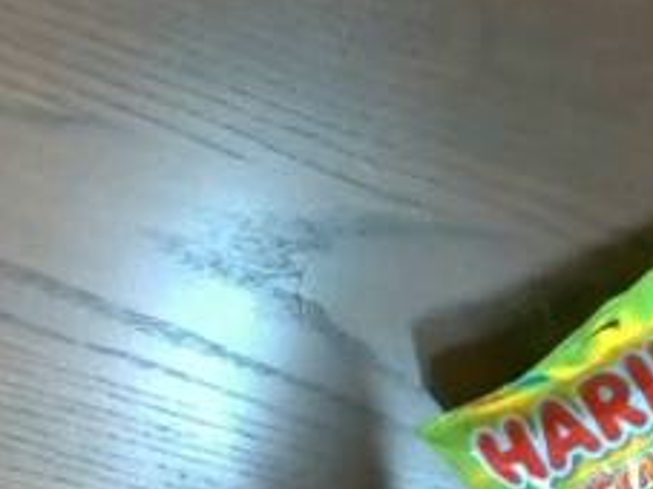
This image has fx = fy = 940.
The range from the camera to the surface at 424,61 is 32.5 cm.
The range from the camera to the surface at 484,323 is 35.2 cm.
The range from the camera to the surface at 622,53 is 32.0 cm.
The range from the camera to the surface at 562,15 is 31.7 cm.
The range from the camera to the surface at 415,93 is 32.8 cm.
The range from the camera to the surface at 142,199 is 34.6 cm.
